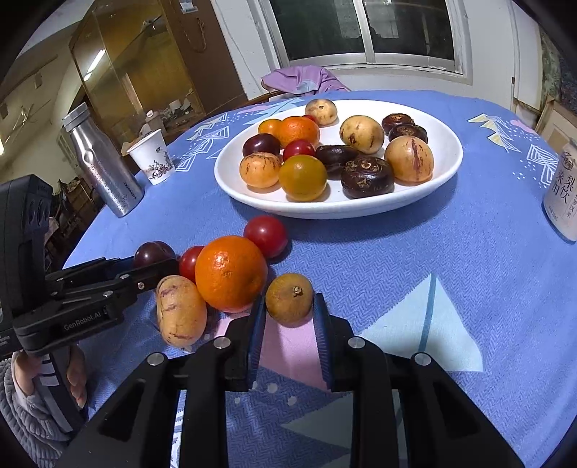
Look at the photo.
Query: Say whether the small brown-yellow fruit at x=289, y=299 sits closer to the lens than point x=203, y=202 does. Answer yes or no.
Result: Yes
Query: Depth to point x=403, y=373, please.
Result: That's 6.1 centimeters.
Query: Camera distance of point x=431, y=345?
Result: Estimated at 9.5 centimeters.
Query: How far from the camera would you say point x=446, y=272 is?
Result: It's about 11.8 centimeters away.
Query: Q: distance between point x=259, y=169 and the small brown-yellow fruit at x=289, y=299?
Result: Estimated: 11.8 centimeters.
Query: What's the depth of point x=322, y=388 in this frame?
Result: I'd estimate 9.8 centimeters.
